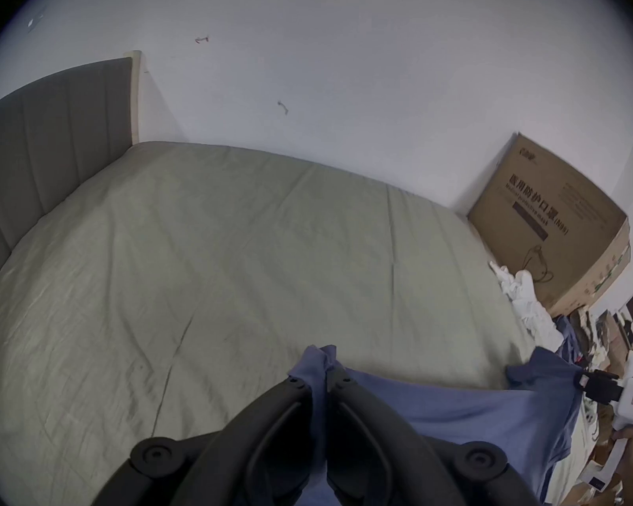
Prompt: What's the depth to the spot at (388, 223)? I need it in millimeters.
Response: 576

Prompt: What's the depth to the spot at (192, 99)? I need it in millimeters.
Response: 609

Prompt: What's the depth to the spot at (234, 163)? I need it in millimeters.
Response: 616

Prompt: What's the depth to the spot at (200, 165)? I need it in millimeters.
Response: 564

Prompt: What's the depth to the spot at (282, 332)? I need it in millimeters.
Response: 276

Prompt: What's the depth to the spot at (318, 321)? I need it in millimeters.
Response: 303

